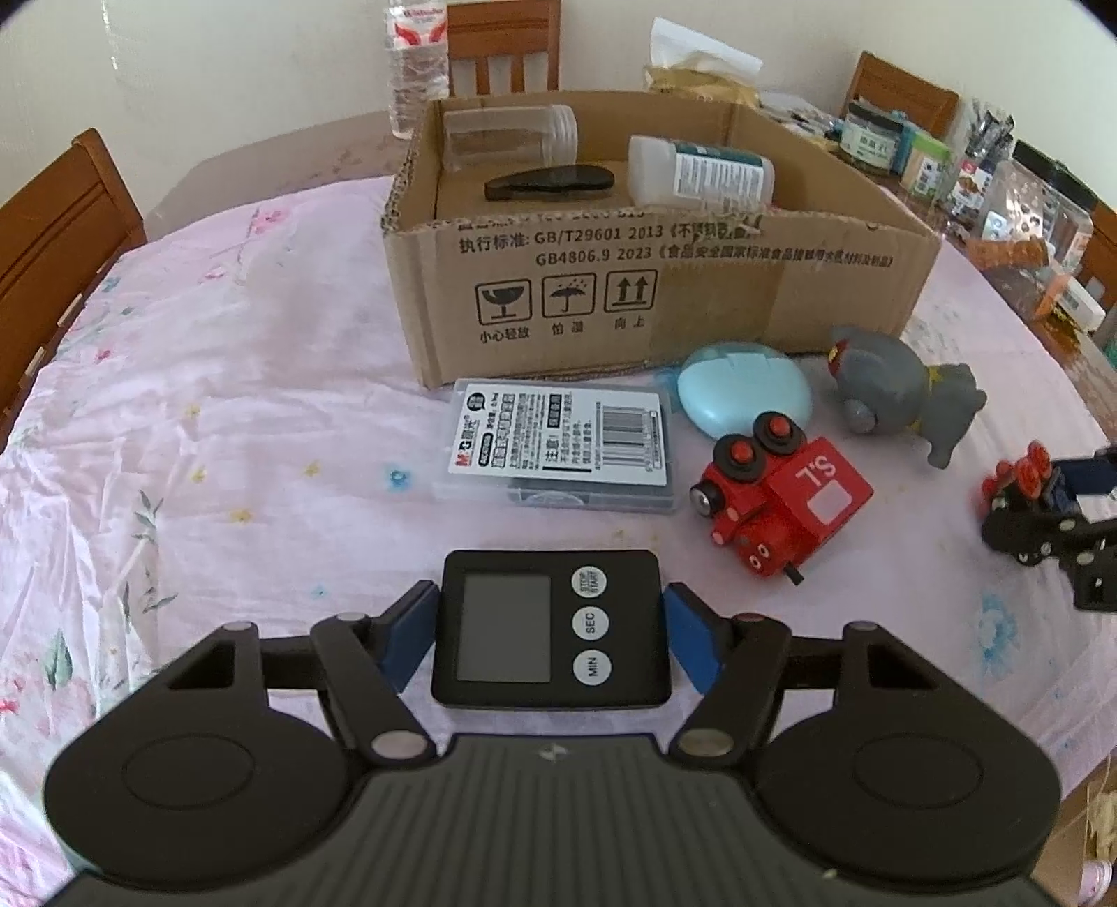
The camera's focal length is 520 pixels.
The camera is 15.2 cm above the table.
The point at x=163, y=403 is 0.0 cm above the table.
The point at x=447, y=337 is 2.8 cm above the table.
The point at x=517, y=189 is 2.1 cm above the table.
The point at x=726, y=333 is 2.0 cm above the table.
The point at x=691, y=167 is 5.3 cm above the table.
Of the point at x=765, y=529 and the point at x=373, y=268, the point at x=373, y=268 is lower.
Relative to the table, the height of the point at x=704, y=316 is 2.9 cm.
